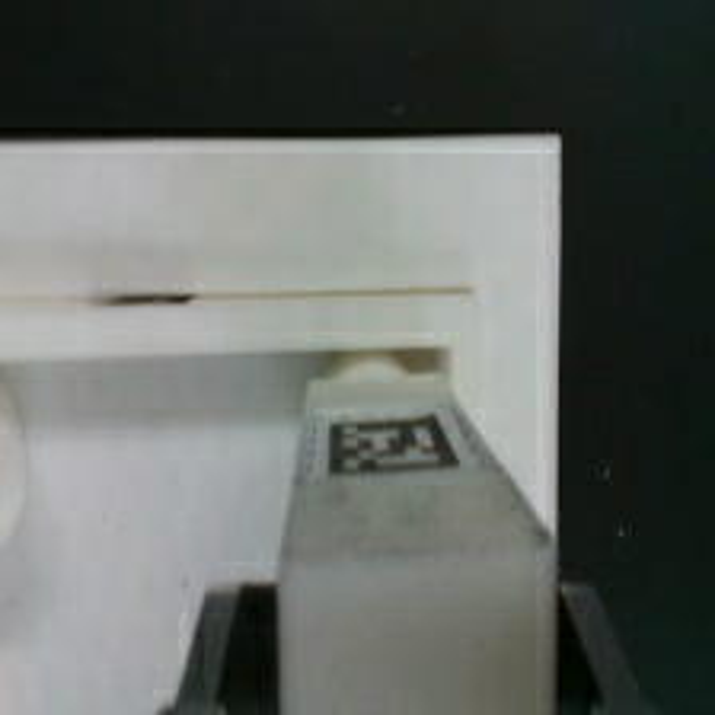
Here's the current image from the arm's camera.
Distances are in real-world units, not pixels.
The distance separating the point at <496, 221> and the point at <665, 298> is roughly 6.7 cm.
The point at <496, 221> has a depth from the camera of 12.3 cm.
Weighing the point at <266, 75> against the point at <330, 218> for camera distance, the nearer is the point at <330, 218>.
Relative to the camera, the point at <426, 126> sits at a depth of 14.9 cm.
The 3D distance between the point at <426, 126> and the point at <330, 218> comes to 4.2 cm.
From the point at <266, 75> to the point at <336, 359> it is 5.5 cm.
The point at <649, 87> appears at a camera distance of 14.9 cm.
Weighing the point at <336, 359> against the point at <665, 298> for camera distance, the nearer is the point at <336, 359>.
